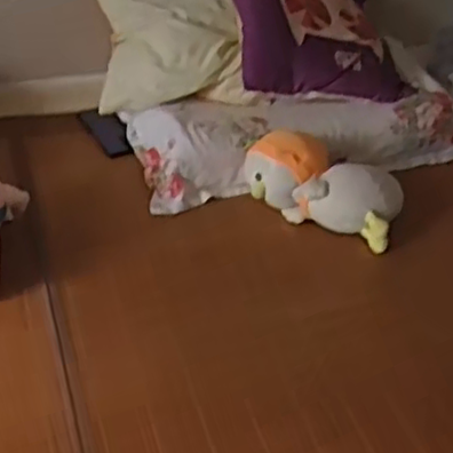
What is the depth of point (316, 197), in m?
1.21
